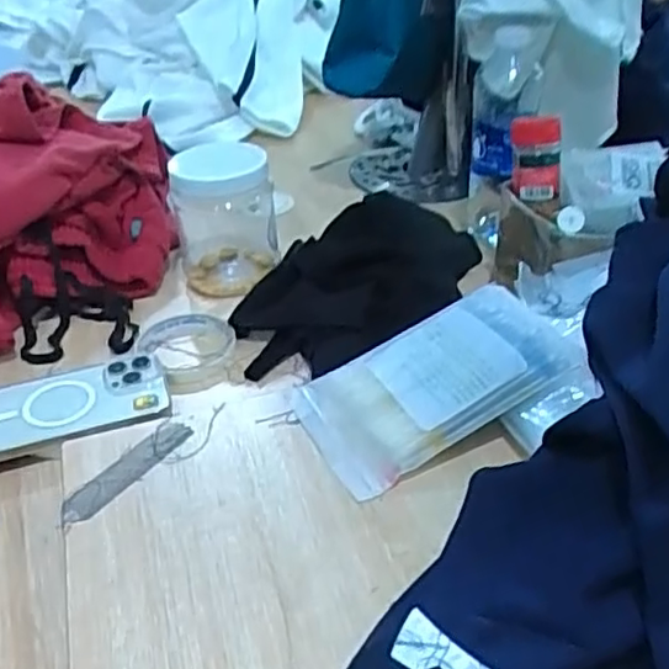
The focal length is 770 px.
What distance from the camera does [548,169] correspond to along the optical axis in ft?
2.17

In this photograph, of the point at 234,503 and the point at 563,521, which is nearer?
the point at 563,521

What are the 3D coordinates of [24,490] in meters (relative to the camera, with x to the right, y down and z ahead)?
(-0.221, 0.112, 0.548)

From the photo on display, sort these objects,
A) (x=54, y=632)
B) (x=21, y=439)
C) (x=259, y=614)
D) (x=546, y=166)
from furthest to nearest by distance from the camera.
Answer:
(x=546, y=166), (x=21, y=439), (x=54, y=632), (x=259, y=614)

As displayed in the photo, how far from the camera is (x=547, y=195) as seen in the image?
26.25 inches

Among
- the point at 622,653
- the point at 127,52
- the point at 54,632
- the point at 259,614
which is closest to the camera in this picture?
the point at 622,653

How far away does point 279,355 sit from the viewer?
0.65m

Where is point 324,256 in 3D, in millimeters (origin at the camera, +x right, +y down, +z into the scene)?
(-9, -71, 711)

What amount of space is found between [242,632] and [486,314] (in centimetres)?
26.6

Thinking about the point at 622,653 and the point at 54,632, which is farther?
the point at 54,632

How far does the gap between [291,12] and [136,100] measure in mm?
310

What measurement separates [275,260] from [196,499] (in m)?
0.33

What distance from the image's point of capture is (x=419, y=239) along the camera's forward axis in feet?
2.33

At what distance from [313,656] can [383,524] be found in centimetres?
9.5

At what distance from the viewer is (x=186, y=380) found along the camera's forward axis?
638 millimetres

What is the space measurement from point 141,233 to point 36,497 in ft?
0.98

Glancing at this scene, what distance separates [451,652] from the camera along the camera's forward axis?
366mm

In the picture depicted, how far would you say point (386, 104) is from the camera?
3.443 feet

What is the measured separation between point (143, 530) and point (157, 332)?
27.0 centimetres

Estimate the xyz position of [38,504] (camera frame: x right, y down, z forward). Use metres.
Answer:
(-0.207, 0.119, 0.539)

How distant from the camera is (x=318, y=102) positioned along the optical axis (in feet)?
3.76

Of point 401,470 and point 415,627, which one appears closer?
point 415,627

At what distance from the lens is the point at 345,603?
1.353 ft
